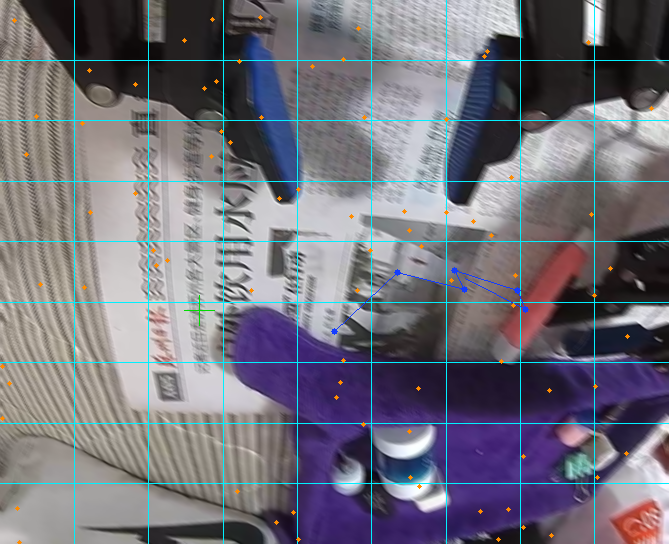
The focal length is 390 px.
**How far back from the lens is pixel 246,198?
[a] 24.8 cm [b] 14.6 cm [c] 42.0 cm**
[b]

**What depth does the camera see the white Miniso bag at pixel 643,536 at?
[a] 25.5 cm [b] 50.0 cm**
[a]

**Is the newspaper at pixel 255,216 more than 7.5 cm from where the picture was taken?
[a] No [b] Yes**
[b]

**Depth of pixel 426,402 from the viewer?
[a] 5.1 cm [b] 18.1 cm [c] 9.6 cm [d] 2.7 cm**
[b]

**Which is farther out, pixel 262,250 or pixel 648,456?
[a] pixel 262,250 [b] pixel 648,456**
[b]

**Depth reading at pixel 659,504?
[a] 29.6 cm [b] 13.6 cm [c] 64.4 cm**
[a]

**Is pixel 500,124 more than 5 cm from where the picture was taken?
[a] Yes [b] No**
[a]

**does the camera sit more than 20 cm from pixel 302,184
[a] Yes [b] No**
[b]

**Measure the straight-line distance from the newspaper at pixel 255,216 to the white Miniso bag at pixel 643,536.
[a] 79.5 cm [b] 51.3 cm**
[b]

